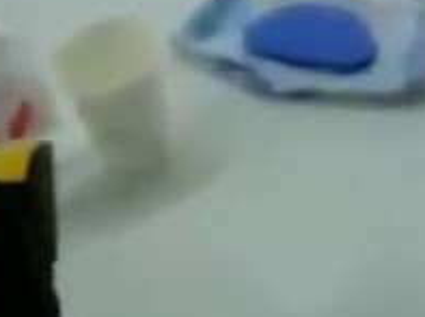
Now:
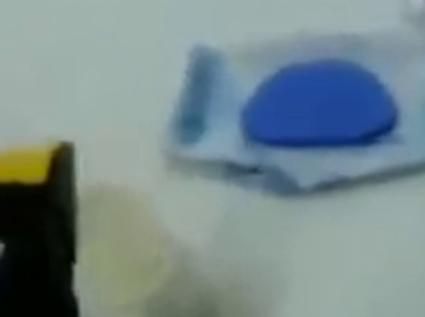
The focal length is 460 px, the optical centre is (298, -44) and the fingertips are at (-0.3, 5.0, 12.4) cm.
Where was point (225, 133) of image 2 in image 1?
[230, 38]
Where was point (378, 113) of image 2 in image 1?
[360, 51]
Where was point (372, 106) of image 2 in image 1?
[356, 45]
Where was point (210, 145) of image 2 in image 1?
[215, 44]
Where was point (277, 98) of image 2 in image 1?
[280, 24]
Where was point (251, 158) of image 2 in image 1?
[244, 60]
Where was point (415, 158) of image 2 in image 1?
[380, 88]
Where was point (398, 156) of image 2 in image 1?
[365, 84]
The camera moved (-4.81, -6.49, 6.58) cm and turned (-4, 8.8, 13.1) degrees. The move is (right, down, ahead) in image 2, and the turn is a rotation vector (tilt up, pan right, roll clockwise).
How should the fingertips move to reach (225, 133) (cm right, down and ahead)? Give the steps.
In image 1: (230, 38)
Lens distortion: too large to triangulate
Estimated depth ≈ 30.8 cm
Right of the camera ≈ -5.2 cm
Down from the camera ≈ 12.6 cm
Offset = (right, down, depth) − fingertips = (-5.2, 12.6, 30.8) − (-0.3, 5.0, 12.4) = (-4.9, 7.6, 18.4) cm
Is that point where the fingertips would close? no
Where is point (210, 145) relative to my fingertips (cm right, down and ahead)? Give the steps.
In image 1: (215, 44)
Lens distortion: too large to triangulate
Estimated depth ≈ 29.8 cm
Right of the camera ≈ -6.1 cm
Down from the camera ≈ 13.2 cm
Offset = (right, down, depth) − fingertips = (-6.1, 13.2, 29.8) − (-0.3, 5.0, 12.4) = (-5.8, 8.2, 17.4) cm
Is that point where the fingertips would close? no
